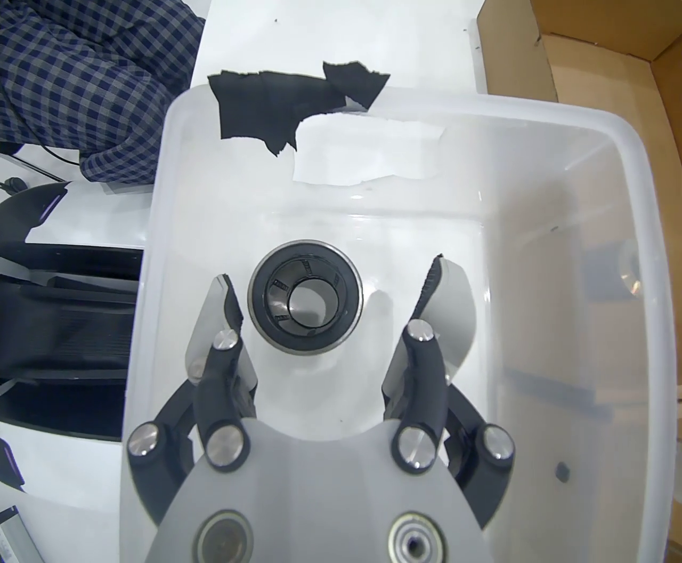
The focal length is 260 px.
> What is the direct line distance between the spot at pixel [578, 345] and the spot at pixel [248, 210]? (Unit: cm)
About 20.6 centimetres.
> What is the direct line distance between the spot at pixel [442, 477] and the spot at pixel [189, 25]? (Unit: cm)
About 59.3 centimetres.
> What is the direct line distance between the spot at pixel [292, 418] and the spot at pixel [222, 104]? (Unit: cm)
About 17.9 centimetres.
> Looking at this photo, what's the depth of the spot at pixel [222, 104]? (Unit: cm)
About 9.9 centimetres.
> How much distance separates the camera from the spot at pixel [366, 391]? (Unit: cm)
About 17.1 centimetres.
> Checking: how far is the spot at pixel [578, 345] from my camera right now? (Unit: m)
About 0.112 metres.
